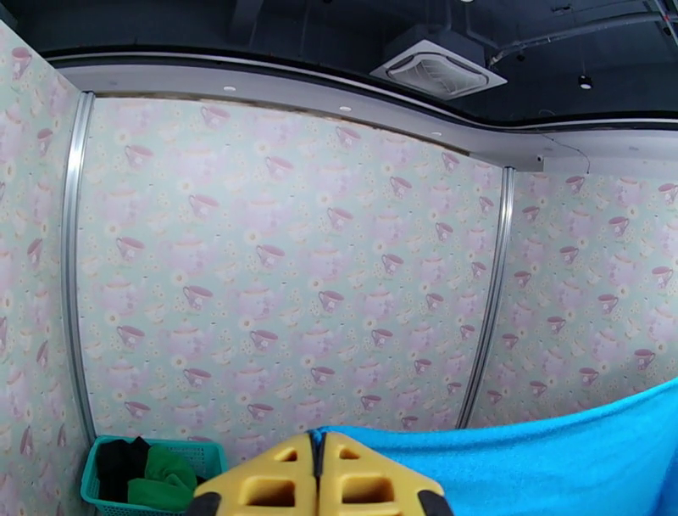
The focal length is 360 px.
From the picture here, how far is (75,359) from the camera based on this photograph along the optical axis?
652mm

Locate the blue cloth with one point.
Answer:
[541,462]

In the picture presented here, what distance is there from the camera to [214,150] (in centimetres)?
72.7

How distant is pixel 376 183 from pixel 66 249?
0.757 metres

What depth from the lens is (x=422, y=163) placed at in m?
0.913

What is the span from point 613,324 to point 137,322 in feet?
3.796

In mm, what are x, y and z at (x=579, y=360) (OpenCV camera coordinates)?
(691, 249, 741)

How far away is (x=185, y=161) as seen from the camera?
708 millimetres

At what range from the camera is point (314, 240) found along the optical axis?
0.841 metres

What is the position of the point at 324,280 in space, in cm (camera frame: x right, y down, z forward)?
(0.2, 3.1, 86.5)

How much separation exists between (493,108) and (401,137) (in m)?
3.015

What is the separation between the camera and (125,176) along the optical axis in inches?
26.15

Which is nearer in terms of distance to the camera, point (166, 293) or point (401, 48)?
point (166, 293)

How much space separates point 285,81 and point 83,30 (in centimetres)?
205.8

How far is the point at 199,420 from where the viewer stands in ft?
2.639

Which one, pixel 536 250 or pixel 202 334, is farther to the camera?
pixel 536 250

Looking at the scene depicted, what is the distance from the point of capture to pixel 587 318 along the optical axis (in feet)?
2.411

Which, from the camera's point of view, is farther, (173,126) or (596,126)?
(596,126)
